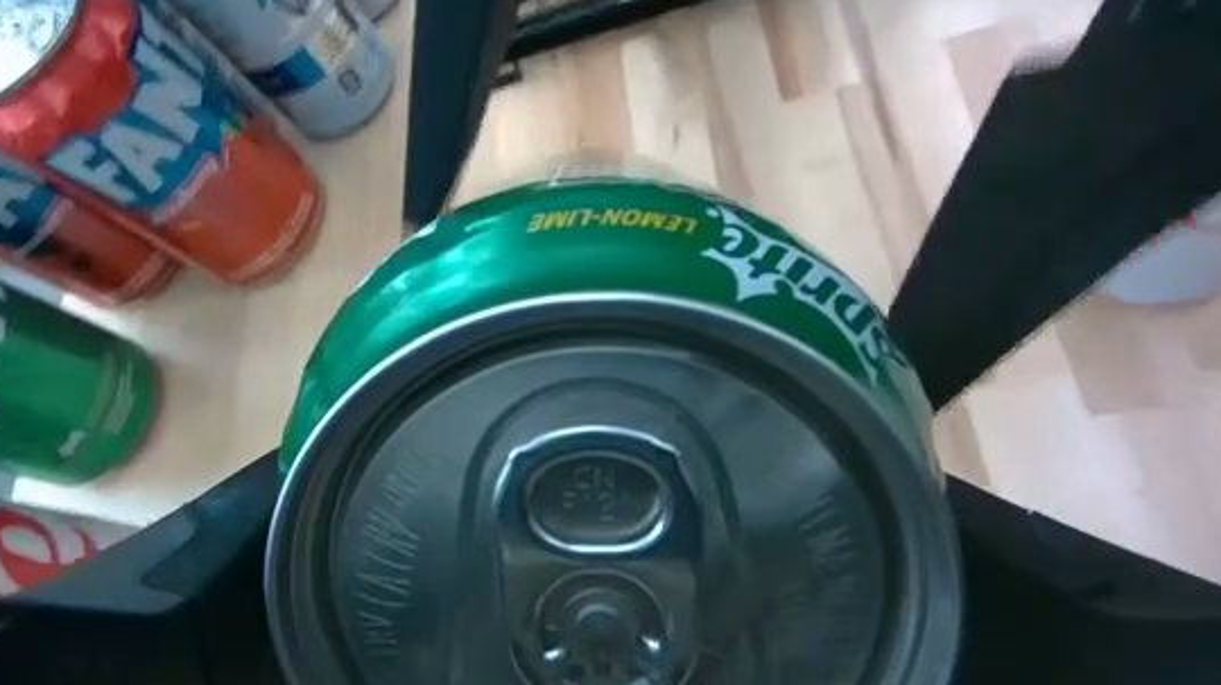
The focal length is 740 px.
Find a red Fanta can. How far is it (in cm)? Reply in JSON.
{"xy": [93, 91], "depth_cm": 21.9}
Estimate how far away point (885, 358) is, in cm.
6.6
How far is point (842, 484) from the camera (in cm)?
6.3
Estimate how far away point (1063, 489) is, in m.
0.30
